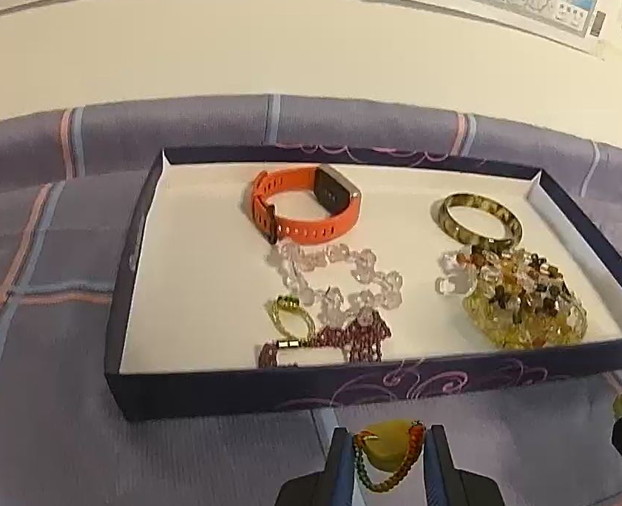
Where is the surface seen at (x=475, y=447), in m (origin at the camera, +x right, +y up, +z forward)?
(0.069, -0.082, 0.172)

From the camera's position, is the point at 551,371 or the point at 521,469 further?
the point at 551,371

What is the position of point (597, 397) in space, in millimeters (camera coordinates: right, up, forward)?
(150, -73, 197)

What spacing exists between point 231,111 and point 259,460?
271 mm

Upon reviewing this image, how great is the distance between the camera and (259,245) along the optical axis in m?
0.262

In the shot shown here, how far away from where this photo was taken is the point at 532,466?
0.164m

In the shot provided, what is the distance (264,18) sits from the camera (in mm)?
326

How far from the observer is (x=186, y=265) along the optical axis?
24.4 cm

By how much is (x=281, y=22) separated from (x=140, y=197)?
0.606 feet

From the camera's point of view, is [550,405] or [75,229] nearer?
[550,405]

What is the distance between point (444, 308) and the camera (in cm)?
23.8

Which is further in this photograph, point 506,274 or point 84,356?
point 506,274

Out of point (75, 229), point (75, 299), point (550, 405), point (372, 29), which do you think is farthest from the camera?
point (372, 29)

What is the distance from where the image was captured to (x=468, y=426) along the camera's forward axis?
0.593ft

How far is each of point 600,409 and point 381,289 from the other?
5.35 inches

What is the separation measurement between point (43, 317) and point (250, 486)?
141mm

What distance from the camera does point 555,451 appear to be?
17.0 cm

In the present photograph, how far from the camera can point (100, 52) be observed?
31.4 centimetres

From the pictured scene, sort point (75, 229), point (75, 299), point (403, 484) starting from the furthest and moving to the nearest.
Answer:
point (75, 229) > point (75, 299) > point (403, 484)

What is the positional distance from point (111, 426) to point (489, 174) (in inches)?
12.29

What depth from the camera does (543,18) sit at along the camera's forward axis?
0.342 metres

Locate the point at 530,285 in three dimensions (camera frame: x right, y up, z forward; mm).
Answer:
(122, -16, 234)

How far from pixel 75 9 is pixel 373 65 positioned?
0.252 meters
